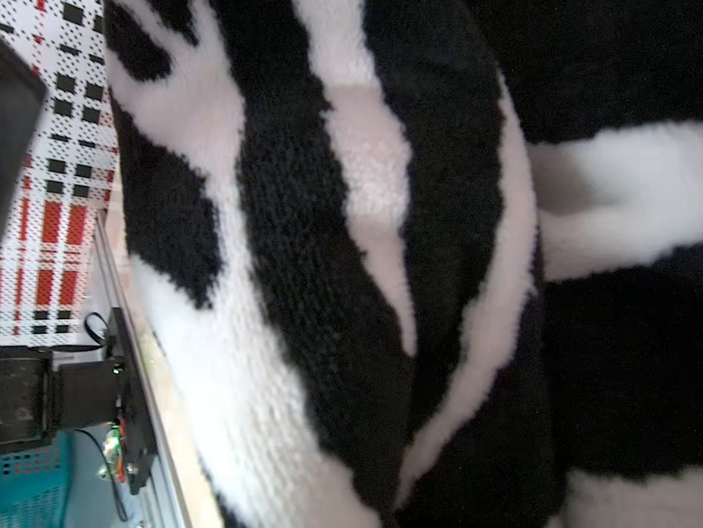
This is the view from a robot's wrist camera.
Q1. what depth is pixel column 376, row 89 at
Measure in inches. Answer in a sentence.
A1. Looking through the camera, pixel column 376, row 89 is about 3.5 inches away.

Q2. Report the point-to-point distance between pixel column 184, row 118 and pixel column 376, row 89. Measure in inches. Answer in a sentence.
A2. As the crow flies, pixel column 184, row 118 to pixel column 376, row 89 is 1.7 inches.

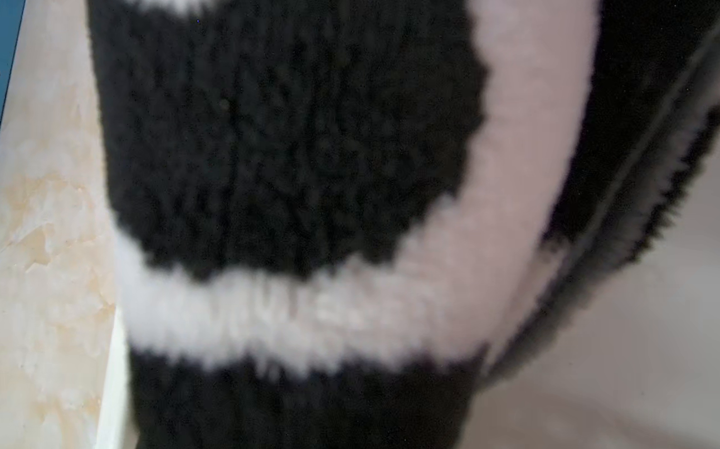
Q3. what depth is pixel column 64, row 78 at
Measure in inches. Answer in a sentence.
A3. Looking through the camera, pixel column 64, row 78 is about 10.1 inches away.

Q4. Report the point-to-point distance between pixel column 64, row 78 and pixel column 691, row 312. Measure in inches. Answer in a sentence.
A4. As the crow flies, pixel column 64, row 78 to pixel column 691, row 312 is 15.2 inches.

